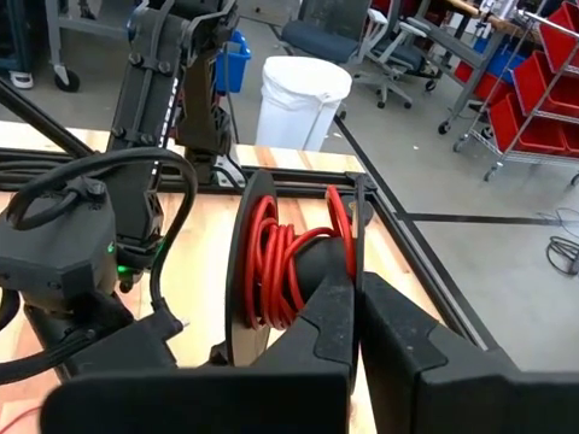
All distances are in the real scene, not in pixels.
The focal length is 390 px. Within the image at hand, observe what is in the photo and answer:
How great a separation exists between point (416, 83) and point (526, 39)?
163.2 centimetres

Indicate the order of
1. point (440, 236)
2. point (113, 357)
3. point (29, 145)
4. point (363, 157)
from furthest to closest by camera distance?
point (363, 157), point (440, 236), point (29, 145), point (113, 357)

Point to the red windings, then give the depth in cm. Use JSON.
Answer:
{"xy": [281, 261], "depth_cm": 12.0}

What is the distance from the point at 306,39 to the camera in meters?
2.634

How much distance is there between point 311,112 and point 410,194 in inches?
38.82

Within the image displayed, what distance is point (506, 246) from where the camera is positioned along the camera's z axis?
7.510ft

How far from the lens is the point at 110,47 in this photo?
9.236 feet

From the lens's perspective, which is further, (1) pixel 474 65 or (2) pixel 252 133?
(1) pixel 474 65

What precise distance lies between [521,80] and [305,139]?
6.373 feet

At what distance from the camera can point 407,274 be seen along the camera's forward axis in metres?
0.693

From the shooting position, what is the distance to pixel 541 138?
2.905 meters

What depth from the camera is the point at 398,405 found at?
0.067 metres

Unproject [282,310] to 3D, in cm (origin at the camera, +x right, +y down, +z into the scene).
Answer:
(-0.2, 2.8, 11.9)

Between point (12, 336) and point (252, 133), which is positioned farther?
point (252, 133)

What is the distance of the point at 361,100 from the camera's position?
353.1 centimetres

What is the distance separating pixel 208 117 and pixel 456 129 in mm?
3467

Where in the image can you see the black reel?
(238, 268)

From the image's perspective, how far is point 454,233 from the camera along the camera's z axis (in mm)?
2263

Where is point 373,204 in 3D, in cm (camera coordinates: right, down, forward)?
(18.1, -2.7, 82.6)
